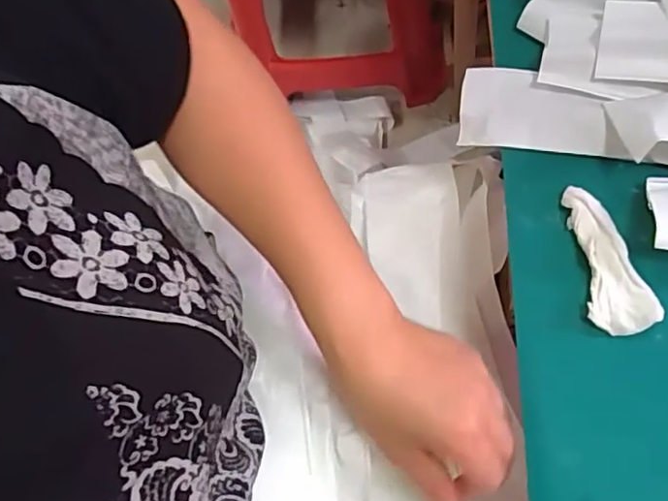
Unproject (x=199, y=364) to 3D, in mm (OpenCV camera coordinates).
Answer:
(-52, 45, 263)

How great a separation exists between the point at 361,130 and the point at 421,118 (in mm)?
124

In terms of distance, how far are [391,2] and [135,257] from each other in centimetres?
91.8

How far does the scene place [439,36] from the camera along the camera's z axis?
1.217m

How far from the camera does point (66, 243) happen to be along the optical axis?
0.236 meters

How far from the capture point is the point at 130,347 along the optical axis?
241 mm

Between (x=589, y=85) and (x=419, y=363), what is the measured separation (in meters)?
0.214

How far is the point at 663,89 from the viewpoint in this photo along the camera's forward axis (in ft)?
1.205

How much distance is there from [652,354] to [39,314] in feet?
1.015

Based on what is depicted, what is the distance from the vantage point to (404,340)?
1.140 feet

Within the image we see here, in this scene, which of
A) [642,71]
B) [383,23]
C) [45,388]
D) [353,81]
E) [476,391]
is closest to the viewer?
[45,388]

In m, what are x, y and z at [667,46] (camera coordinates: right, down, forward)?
(0.208, -0.128, 0.362)

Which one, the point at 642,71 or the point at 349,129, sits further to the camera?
the point at 349,129

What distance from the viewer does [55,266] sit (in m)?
0.232

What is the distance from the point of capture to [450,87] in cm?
127.5

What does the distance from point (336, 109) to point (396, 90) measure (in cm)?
12.8

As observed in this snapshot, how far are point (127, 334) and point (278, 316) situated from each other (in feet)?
0.654

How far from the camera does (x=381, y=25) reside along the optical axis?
1.388 m

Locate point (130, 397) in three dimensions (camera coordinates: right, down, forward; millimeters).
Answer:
(-70, 51, 234)

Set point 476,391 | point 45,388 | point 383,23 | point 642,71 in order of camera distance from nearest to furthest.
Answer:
point 45,388 < point 476,391 < point 642,71 < point 383,23

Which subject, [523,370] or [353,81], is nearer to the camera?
[523,370]

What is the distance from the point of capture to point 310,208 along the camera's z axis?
350 millimetres

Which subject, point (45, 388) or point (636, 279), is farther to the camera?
point (636, 279)
